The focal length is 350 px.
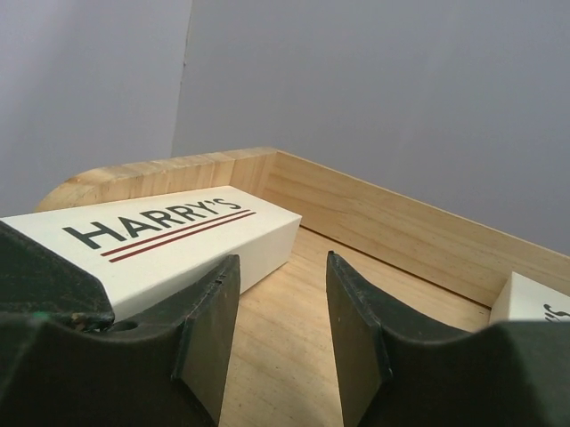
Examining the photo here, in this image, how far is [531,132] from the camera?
1.212ft

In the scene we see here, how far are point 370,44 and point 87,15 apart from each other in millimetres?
357

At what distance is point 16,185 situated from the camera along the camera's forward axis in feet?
1.471

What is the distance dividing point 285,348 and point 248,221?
0.066 m

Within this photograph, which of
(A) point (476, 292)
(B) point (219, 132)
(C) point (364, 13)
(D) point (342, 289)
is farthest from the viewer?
(B) point (219, 132)

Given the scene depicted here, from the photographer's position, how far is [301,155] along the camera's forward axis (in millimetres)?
504

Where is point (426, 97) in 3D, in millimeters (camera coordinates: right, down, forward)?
(167, -142, 412)

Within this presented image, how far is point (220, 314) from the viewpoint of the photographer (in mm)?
106

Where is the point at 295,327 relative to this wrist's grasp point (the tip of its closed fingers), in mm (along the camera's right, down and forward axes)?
(6, 35, 23)

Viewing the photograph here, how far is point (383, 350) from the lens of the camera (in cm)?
6.2

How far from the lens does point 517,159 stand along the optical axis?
37.9cm

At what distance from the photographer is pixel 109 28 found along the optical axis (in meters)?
0.464

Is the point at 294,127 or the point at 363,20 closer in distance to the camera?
the point at 363,20

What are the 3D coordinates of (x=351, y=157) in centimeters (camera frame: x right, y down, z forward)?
(8.8, -8.1, 46.8)

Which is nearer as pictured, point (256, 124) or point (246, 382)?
point (246, 382)

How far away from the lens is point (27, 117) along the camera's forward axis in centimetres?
42.8

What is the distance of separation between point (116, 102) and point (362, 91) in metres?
0.355

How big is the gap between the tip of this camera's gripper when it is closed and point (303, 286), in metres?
0.064

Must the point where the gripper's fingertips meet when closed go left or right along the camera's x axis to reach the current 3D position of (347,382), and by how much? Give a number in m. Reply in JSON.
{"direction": "right", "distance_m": 0.019}

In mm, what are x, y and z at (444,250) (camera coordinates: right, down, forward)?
(113, 23, 247)

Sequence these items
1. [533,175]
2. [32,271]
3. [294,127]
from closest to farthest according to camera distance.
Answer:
[32,271]
[533,175]
[294,127]

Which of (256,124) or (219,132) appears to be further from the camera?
(219,132)

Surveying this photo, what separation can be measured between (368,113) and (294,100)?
0.110 m

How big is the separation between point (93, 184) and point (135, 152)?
0.472 m

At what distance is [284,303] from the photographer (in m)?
0.188

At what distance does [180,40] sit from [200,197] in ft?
1.555

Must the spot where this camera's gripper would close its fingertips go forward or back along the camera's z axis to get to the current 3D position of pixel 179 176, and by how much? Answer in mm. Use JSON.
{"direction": "forward", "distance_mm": 37}
